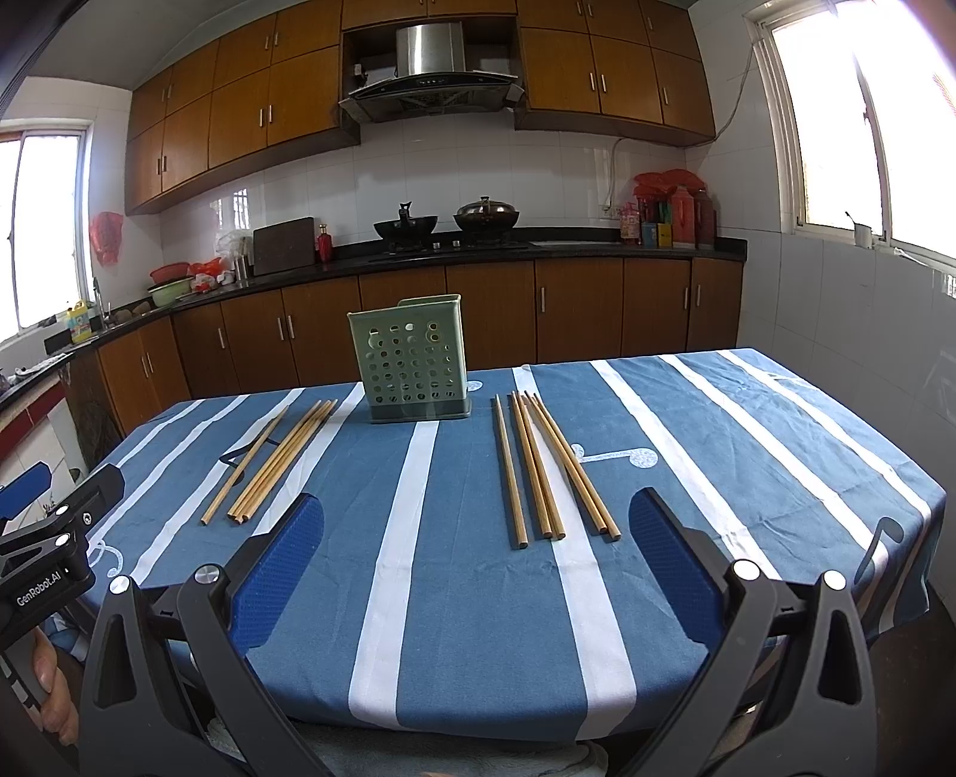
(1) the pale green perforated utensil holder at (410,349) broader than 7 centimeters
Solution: Yep.
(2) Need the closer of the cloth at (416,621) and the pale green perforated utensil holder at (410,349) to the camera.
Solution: The cloth.
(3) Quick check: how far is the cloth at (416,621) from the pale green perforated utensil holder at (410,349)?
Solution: 29.7 centimeters.
